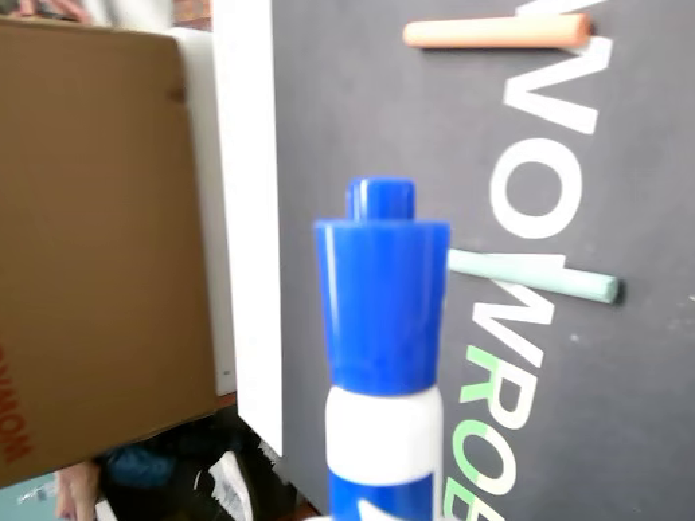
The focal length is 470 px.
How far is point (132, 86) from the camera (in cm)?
38.9
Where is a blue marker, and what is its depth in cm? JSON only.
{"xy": [382, 373], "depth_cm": 8.6}
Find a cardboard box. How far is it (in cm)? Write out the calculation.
Position in the image: (85, 234)
Edge pixels: (99, 27), (99, 453)
Apparent size = 453 - 27 = 426 px
Physical size ≈ 39.6 cm
Depth = focal length * physical size / apparent size = 470 * 39.6 / 426 = 43.7 cm
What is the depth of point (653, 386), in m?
0.171
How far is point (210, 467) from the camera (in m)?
1.616
